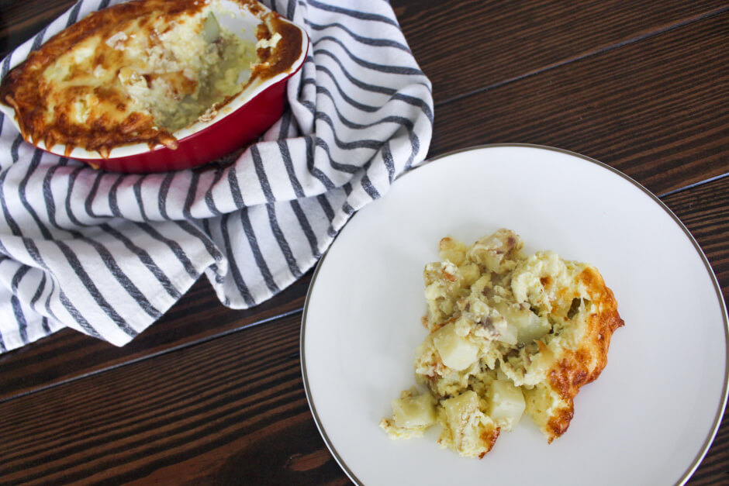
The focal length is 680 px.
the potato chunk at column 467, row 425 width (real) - 3.4 cm.
